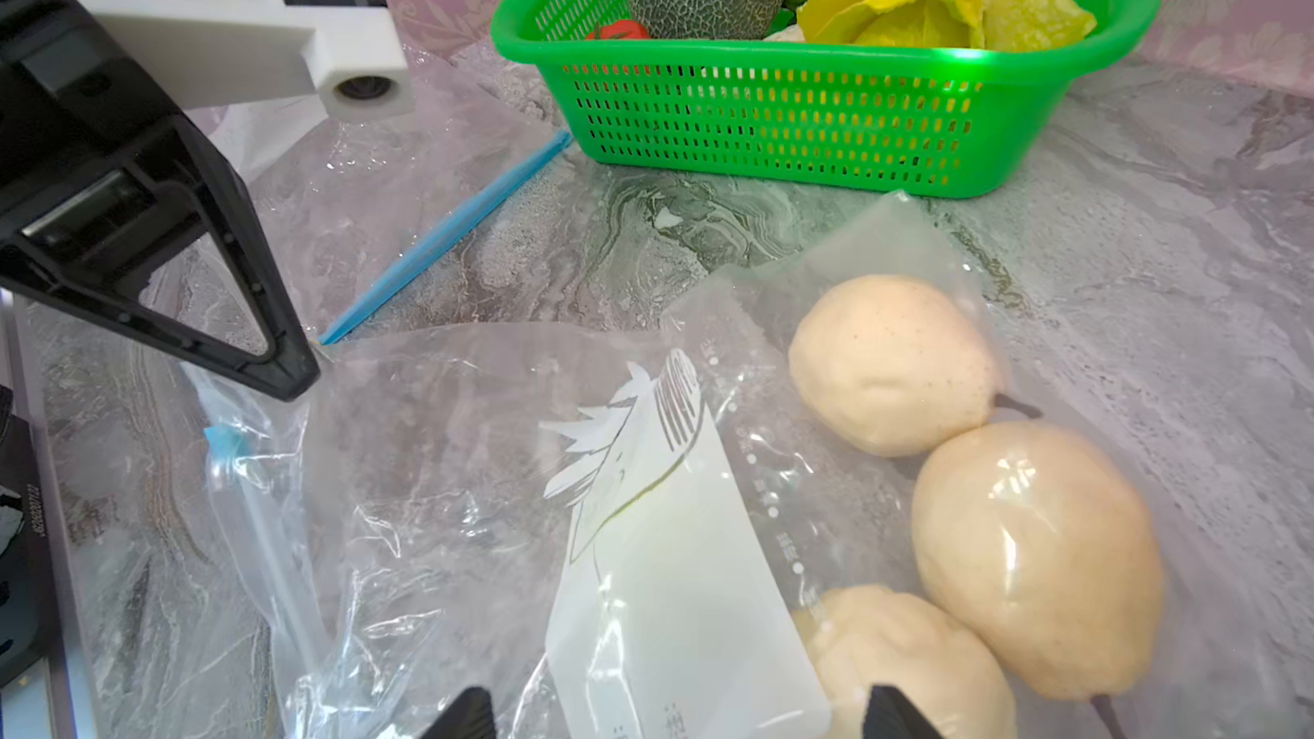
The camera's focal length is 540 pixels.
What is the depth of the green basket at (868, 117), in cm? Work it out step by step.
Physical size ≈ 30.6 cm
Edges: (538, 68), (1103, 68)
Size in the image = 1103 - 538 = 565 px
Distance = focal length × physical size / size in the image = 540 × 30.6 / 565 = 29.2 cm
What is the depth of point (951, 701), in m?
0.150
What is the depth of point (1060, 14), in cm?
27.7
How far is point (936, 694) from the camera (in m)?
0.151
